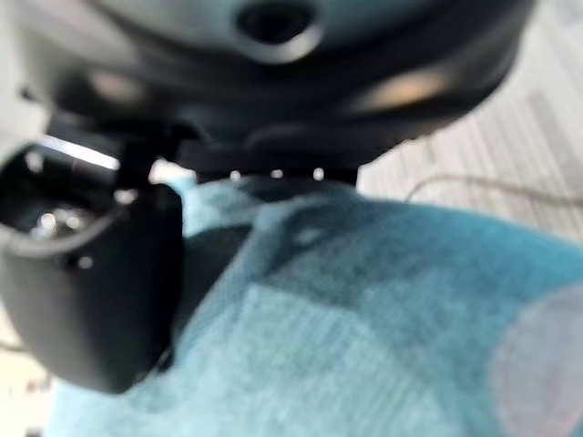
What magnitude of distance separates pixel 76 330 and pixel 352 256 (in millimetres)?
74

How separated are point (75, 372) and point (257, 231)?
0.062m

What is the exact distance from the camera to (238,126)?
60mm

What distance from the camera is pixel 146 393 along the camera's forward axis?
0.253 ft

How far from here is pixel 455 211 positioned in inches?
3.47

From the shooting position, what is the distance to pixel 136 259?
2.60 inches

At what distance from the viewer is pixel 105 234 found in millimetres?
58

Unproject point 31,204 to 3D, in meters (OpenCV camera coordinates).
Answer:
(-0.058, -0.005, 0.061)

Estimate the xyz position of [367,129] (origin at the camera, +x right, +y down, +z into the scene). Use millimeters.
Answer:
(18, -23, 63)

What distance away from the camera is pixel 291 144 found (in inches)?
2.65

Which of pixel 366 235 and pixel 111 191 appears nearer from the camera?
pixel 111 191

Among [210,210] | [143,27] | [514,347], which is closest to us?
[143,27]

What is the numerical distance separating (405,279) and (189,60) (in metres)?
0.072

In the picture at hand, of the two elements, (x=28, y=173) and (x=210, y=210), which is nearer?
(x=28, y=173)

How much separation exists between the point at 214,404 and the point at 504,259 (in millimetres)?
90

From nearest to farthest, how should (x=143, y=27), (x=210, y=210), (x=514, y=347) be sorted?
(x=143, y=27) → (x=514, y=347) → (x=210, y=210)

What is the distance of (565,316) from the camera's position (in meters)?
0.069

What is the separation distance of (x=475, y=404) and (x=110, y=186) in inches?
3.71

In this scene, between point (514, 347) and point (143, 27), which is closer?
point (143, 27)

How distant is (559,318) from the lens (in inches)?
2.69

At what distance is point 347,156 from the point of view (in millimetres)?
80

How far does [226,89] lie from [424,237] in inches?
2.66

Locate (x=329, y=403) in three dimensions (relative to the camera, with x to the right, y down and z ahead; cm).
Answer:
(0.9, 4.2, 6.6)
